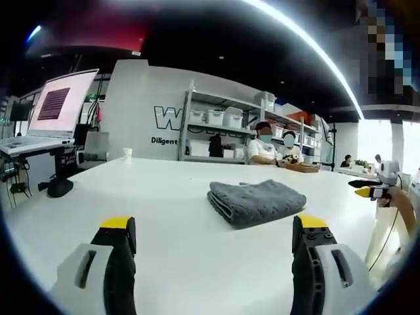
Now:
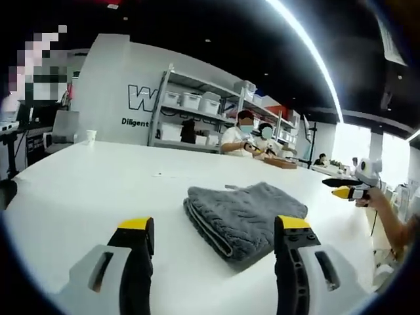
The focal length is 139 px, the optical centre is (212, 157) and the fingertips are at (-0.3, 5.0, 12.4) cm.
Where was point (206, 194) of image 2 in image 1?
[223, 186]
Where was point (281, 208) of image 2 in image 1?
[279, 195]
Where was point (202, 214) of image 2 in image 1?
[217, 196]
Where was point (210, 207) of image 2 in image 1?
[224, 192]
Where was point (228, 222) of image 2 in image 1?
[234, 200]
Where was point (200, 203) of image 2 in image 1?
[217, 190]
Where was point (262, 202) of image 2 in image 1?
[265, 191]
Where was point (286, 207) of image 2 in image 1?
[284, 195]
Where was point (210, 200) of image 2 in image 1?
[224, 189]
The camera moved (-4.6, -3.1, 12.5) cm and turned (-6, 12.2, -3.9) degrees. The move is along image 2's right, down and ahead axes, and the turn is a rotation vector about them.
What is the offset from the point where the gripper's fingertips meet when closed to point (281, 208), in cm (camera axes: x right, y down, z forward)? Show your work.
Match in image 1: (279, 195)
Lens distortion: large, but it has little effect on this depth
With the camera's turn undone = (279, 195) rotated by (6, -12.2, 3.9) degrees = (242, 181)
Shift in x = 242 - 281 = -39 px
Pixels from centre = 242 - 212 = 30 px
Depth = (focal length * move right - pixels from centre * move ahead) / shift = (139 * (-4.6) - 30 * 12.5) / (-39) = (-639.4 - 375) / (-39) = -1014.4 / (-39) = 26.0 cm
Right of the camera ≈ 14.9 cm
Down from the camera ≈ 11.0 cm
From the fingertips = (right, down, depth) - fingertips = (14.9, 11.0, 26.0) - (-0.3, 5.0, 12.4) = (15.2, 6.0, 13.6) cm
Is that point where the fingertips would close? no
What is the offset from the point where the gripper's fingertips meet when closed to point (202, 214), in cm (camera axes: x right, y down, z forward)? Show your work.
Match in image 1: (217, 196)
Lens distortion: small
With the camera's turn undone = (217, 196) rotated by (6, -12.2, 3.9) degrees = (185, 180)
Shift in y = 180 - 214 = -34 px
Pixels from centre = 180 - 157 = 23 px
Depth = (focal length * move down - pixels from centre * move ahead) / shift = (139 * (-3.1) - 23 * 12.5) / (-34) = (-430.9 - 287.5) / (-34) = -718.4 / (-34) = 21.1 cm
Right of the camera ≈ -1.6 cm
Down from the camera ≈ 9.2 cm
From the fingertips = (right, down, depth) - fingertips = (-1.6, 9.2, 21.1) - (-0.3, 5.0, 12.4) = (-1.3, 4.2, 8.7) cm
Is that point where the fingertips would close? no
